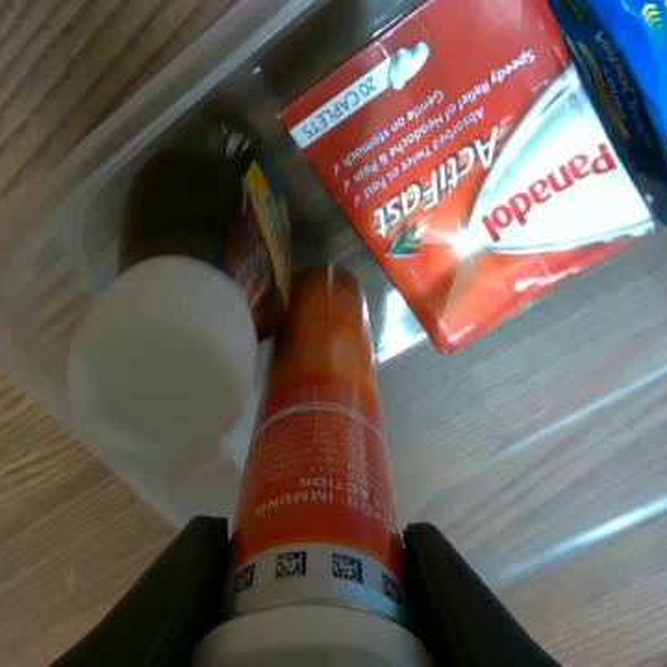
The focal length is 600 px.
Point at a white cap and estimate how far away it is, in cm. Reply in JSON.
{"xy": [165, 341], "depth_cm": 9.5}
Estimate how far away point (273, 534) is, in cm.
8.2
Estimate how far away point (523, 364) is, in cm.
23.2
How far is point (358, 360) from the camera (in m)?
0.130
